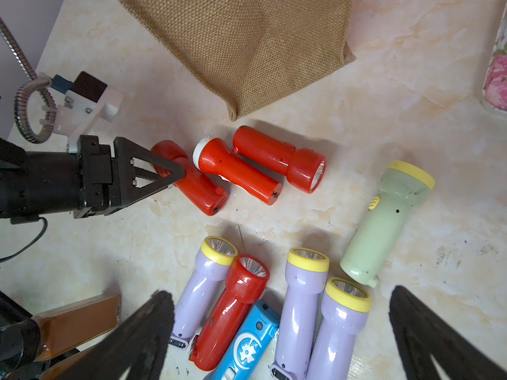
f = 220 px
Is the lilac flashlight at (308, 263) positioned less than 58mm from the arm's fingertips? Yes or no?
No

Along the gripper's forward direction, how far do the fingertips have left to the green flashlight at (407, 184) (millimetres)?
To be level with the green flashlight at (407, 184), the gripper must still advance 130mm.

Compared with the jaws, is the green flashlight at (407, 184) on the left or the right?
Relative to the gripper, the green flashlight at (407, 184) is on the right.

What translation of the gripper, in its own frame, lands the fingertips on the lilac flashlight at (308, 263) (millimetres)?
Measured from the fingertips in gripper coordinates, the lilac flashlight at (308, 263) lies 26mm right, 90mm down and 104mm forward.

